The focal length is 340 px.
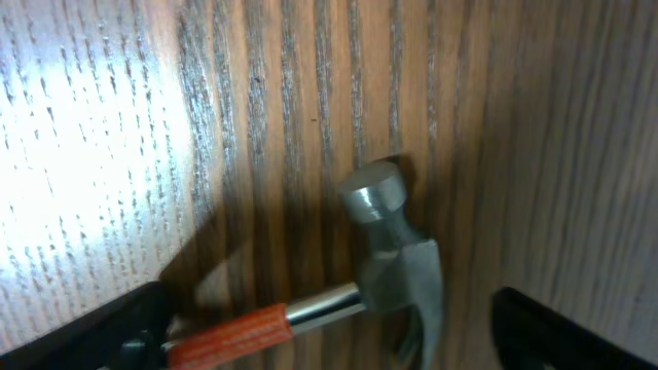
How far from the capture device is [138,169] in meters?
0.086

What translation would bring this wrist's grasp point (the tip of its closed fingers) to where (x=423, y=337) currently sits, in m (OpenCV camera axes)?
(0.029, 0.014, 0.008)

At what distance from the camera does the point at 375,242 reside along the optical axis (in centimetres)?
8.6

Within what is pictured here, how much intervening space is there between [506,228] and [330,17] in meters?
0.079

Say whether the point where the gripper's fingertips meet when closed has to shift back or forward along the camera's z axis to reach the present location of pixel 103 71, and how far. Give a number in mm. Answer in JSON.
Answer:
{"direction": "back", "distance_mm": 17}

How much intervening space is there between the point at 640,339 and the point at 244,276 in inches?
5.71

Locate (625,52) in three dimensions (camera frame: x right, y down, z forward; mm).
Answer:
(80, -36, 90)

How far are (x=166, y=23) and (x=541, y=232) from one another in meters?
0.120

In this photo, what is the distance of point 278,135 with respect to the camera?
8.7cm

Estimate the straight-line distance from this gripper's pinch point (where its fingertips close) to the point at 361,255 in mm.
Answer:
17

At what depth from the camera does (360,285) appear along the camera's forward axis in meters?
0.091

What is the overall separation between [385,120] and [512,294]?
0.185 ft

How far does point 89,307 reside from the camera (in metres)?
0.096

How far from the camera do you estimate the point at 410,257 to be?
0.290ft

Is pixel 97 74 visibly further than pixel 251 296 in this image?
No

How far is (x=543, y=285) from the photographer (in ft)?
0.362

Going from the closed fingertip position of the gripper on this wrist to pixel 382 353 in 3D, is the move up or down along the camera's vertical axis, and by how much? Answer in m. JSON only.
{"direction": "down", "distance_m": 0.023}

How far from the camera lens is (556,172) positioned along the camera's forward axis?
98mm

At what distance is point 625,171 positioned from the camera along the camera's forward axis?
0.100 metres

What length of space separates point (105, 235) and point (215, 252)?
0.030m

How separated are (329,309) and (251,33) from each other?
0.075 metres

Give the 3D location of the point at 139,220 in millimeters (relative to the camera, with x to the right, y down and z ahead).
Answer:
(-52, 10, 90)

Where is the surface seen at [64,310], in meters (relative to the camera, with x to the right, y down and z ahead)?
(-0.078, 0.036, 0.096)
